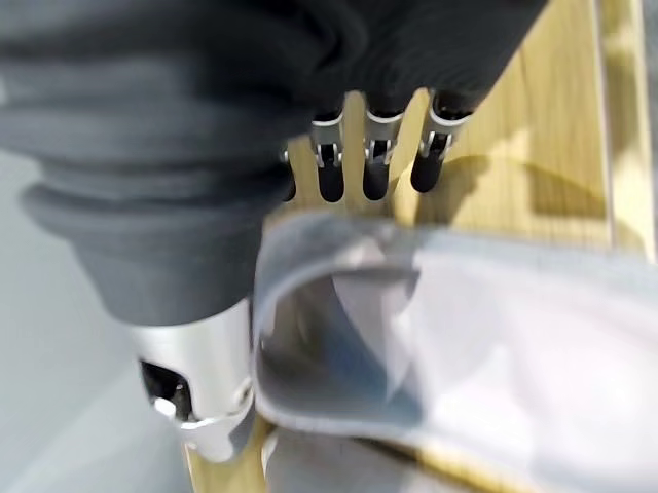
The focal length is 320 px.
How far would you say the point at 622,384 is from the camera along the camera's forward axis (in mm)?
138

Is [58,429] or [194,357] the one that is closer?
[194,357]

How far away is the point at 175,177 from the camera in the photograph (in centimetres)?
5.1

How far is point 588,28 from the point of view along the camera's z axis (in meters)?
0.113

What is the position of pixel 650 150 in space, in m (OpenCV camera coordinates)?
(0.122, -0.041, 0.116)

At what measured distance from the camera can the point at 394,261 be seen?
0.173 metres

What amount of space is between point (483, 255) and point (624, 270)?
0.050 m

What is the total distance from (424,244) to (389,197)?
3.7 centimetres

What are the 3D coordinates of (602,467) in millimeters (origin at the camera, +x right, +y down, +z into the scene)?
(134, 96, 147)

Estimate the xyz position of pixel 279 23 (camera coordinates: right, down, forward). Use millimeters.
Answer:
(-5, -34, 45)

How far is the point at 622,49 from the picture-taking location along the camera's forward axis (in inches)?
4.32

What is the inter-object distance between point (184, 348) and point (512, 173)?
0.478ft

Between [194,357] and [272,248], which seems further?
[272,248]

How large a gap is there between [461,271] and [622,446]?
0.334 ft

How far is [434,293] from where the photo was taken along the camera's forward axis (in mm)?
173

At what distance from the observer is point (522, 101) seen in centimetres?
13.1

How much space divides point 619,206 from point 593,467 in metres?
0.124

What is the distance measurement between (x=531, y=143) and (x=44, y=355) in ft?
0.798

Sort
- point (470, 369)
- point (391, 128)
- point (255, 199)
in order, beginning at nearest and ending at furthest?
point (255, 199) < point (391, 128) < point (470, 369)

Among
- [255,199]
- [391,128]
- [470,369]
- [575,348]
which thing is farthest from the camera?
[470,369]

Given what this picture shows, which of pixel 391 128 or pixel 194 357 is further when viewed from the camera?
pixel 391 128

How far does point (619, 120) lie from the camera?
0.117 metres

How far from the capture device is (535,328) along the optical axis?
0.154 meters
